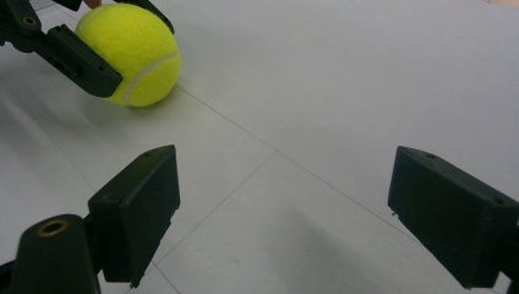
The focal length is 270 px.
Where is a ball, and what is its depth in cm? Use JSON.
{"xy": [131, 52], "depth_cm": 15.7}
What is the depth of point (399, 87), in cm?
20.4
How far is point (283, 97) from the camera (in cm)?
20.2
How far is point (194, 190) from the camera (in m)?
0.15
